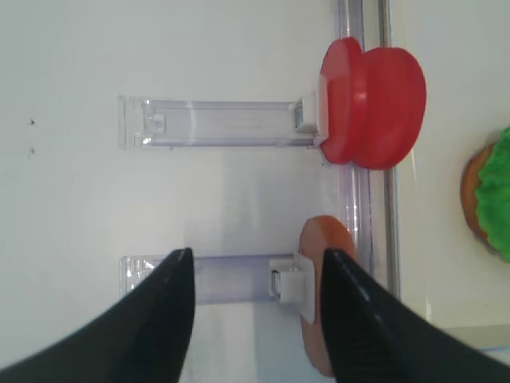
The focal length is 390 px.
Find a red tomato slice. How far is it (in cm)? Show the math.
Position in the image: (343, 69)
Edge pixels: (343, 39), (344, 163)
Size in the image = √((344 − 343)² + (163 − 39)²) = 124 px
Real size ≈ 7.6 cm
Depth = focal length × real size ÷ size in the image = 390 × 7.6 ÷ 124 = 23.9 cm
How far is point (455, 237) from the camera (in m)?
0.31
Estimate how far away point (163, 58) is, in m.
0.30
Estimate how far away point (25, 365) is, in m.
0.06
